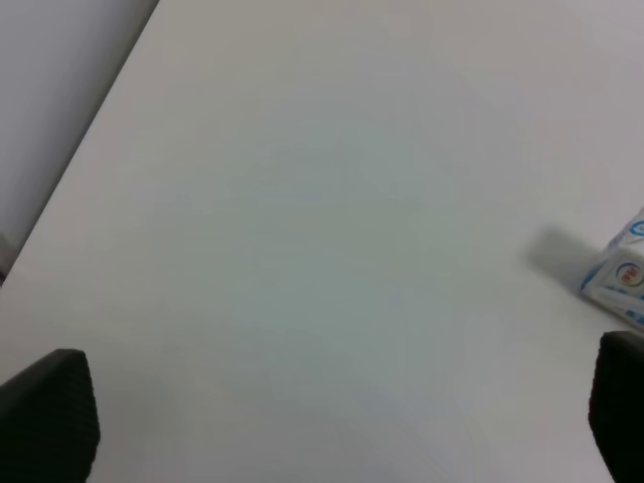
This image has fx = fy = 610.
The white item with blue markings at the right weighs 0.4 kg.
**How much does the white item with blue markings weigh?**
It weighs 0.4 kg.

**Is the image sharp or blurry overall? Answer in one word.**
Blurry

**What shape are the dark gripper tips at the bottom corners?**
They are rounded at the top, like blunt fingertips.

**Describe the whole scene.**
A plain, pale surface fills most of the view, with a grey area beyond its edge at the upper left. A white item with blue and red markings is partly visible at the right edge. Two dark gripper tips show in the bottom corners.

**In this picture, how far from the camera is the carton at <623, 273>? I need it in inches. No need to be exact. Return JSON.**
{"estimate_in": 14}

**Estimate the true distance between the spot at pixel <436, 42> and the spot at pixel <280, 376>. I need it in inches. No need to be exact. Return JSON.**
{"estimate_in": 12}

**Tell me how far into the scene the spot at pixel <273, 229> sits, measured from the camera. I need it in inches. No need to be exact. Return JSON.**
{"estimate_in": 16}

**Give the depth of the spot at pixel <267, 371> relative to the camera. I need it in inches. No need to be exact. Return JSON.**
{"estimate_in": 14}

